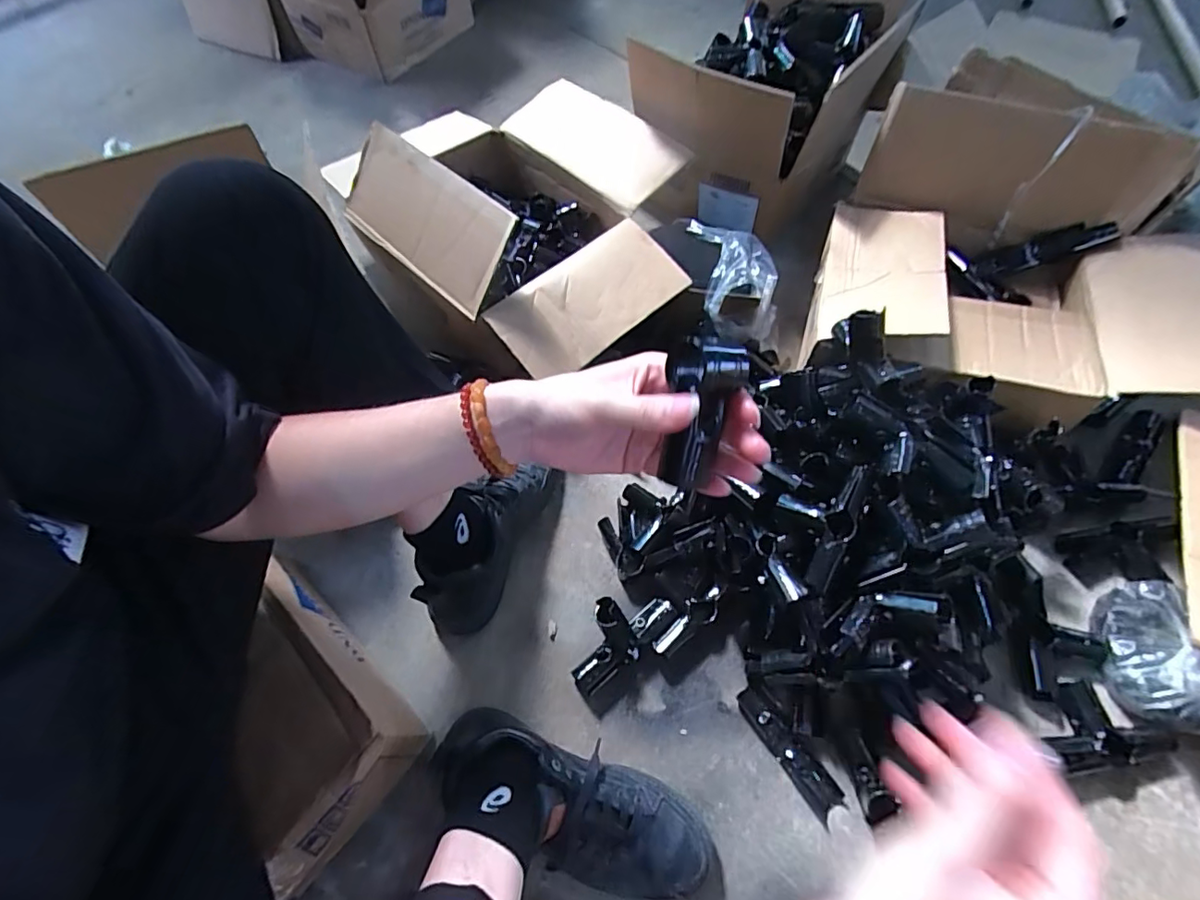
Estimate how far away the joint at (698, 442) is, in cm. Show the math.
Endpoints: (721, 339), (659, 479)
Real span ~ 8.2 cm
Span in the image = sqrt((721 - 659)**2 + (479 - 339)**2) = 153 px
Focal length ~ 550 px
Depth = focal length * real span / span in the image = 550 * 8.2 / 153 = 29.5 cm
